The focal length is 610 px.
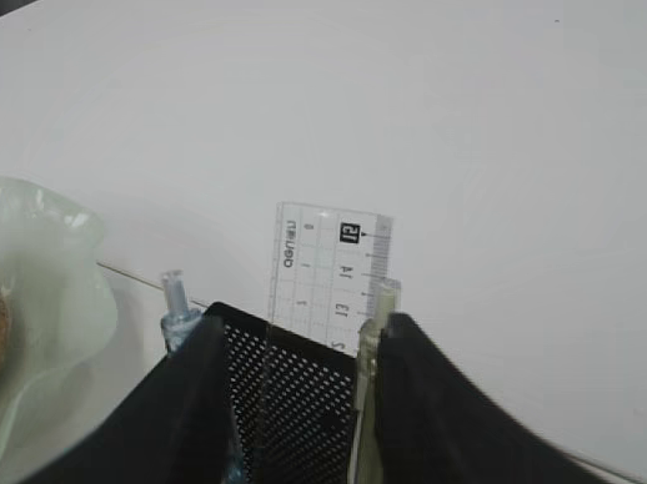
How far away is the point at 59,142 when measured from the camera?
0.47m

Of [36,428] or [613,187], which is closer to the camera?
[36,428]

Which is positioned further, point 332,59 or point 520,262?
point 332,59

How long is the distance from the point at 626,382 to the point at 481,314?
0.07 meters

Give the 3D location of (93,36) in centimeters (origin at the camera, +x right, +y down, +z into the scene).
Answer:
(-24.2, -21.6, 62.9)

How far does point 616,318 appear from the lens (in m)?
0.31

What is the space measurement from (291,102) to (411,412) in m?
0.43

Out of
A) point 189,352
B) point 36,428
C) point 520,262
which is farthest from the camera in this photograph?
point 520,262

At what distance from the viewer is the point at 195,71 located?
55.3cm

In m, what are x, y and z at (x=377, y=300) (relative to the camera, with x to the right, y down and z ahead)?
(0.013, 0.014, 0.152)

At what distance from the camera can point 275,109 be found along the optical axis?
1.619 ft

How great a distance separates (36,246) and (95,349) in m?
0.10

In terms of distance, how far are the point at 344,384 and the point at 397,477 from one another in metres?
0.06

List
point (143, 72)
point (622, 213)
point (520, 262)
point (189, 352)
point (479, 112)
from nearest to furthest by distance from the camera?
point (189, 352), point (520, 262), point (622, 213), point (479, 112), point (143, 72)

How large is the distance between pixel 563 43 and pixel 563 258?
30.3 centimetres

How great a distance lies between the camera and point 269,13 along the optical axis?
0.66 metres

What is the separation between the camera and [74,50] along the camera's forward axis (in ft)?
1.98

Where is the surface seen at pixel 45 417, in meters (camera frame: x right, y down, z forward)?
(-0.125, 0.079, 0.280)

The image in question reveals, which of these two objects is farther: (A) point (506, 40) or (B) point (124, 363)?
(A) point (506, 40)

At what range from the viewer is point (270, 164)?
1.417 ft

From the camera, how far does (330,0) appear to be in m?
0.68

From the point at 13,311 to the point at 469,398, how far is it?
290 mm

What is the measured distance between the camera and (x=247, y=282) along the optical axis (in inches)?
13.48
